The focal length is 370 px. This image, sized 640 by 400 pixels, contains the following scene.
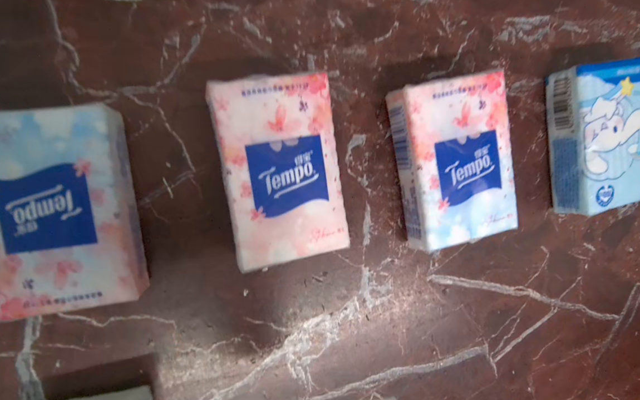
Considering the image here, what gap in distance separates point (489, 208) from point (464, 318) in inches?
2.79

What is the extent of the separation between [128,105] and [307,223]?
0.095 metres

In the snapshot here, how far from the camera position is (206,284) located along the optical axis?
0.600ft

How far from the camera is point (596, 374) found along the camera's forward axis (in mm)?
248

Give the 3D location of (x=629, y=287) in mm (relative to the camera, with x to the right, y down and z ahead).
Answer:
(207, 55, 251)

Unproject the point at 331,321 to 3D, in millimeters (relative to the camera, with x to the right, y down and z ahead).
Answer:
(6, 62, 200)

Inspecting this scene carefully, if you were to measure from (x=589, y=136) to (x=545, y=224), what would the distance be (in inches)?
2.11

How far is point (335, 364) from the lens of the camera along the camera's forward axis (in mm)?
202

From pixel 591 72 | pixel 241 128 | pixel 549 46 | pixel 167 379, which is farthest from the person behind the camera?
pixel 549 46

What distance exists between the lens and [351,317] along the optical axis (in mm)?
203

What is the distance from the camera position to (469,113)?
0.181 metres

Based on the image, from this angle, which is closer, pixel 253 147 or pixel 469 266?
pixel 253 147

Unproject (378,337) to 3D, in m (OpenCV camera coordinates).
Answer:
(0.033, 0.074, 0.208)

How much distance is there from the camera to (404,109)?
17.8 cm

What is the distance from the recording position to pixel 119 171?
15.4cm

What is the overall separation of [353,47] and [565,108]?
0.397 feet

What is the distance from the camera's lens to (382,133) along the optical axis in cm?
20.2

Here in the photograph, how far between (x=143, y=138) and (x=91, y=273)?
6.2cm

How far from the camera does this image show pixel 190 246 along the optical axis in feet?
0.591

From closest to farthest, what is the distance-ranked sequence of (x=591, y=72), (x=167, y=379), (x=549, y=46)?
(x=167, y=379) → (x=591, y=72) → (x=549, y=46)

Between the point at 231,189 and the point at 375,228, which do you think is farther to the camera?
the point at 375,228

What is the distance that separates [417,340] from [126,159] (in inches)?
6.96
